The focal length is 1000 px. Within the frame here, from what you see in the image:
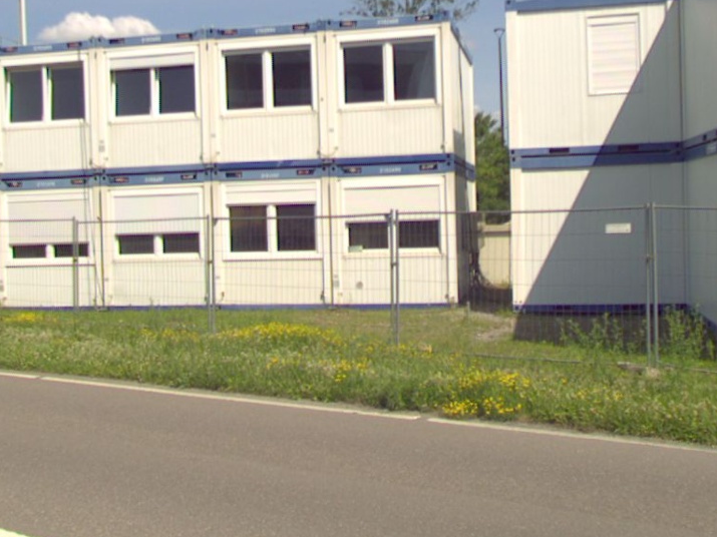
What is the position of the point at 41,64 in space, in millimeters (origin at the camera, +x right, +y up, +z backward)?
(-6707, 4196, -20619)

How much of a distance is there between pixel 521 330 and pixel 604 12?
5.80 meters

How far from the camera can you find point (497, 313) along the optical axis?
62.8 ft

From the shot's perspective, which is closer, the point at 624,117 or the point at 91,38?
the point at 624,117

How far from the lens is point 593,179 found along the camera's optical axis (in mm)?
18173

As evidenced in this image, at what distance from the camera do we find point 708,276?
1605 centimetres

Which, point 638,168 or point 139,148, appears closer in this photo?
point 638,168

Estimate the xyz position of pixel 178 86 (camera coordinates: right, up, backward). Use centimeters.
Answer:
(-456, 448, -2486)

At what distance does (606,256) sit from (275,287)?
635 centimetres

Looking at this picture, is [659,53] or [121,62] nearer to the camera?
[659,53]

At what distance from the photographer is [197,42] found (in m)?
20.0

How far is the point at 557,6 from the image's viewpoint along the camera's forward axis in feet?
59.3

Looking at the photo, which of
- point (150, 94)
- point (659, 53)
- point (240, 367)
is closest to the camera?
point (240, 367)

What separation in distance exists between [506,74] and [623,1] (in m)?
2.35

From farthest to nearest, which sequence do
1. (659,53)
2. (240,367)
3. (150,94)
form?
(150,94), (659,53), (240,367)

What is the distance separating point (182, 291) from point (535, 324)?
7271mm

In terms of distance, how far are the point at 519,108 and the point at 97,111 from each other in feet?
28.2

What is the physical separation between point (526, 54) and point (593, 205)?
291 centimetres

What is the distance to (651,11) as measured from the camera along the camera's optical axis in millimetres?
17813

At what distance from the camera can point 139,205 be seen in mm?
20373

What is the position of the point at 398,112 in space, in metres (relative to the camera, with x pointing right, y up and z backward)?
(0.75, 2.94, -19.31)

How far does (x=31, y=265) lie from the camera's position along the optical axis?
68.6ft

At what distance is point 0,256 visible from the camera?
826 inches
